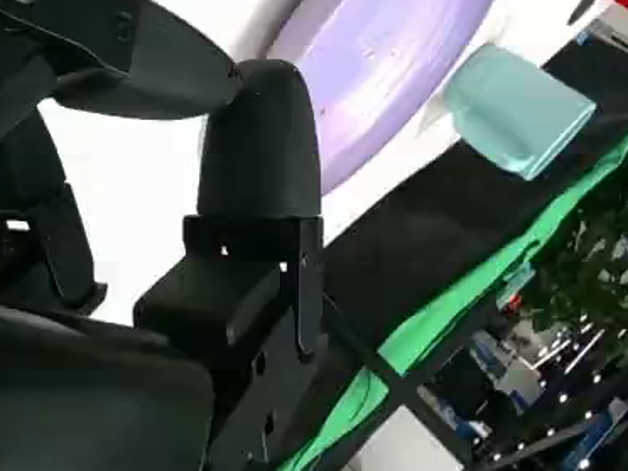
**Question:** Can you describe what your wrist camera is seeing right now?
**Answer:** My black gripper fingers are over a white surface, next to a light purple, rounded dish and a pale teal cup. Beyond the edge of the surface there is black material and a bright green strip. The view is tilted, and in the background there are green leaves and a room with many small lights.

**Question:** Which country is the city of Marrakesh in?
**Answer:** Marrakesh is in Morocco.

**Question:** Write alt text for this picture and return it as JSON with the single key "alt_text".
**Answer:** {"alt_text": "Tilted close-up of a black robot gripper over a white surface with a light purple dish and a pale teal cup, with a green strip and leafy plant in the background."}

**Question:** Compute the depth of the plate near (395, 24) in camera coordinates.
**Answer:** 38.2cm

